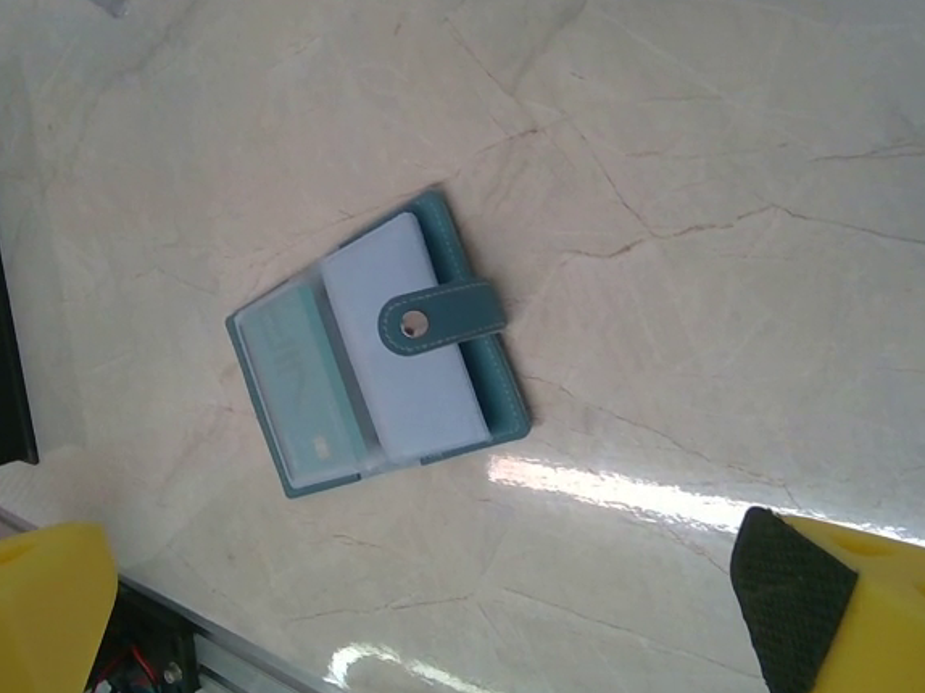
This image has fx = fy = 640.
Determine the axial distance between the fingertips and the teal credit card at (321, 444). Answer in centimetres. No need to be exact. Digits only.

18

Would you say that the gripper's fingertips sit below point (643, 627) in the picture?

no

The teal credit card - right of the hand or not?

no

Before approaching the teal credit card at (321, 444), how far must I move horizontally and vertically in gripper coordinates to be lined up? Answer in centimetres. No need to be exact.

left by 5, then down by 12

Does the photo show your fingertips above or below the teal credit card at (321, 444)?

below

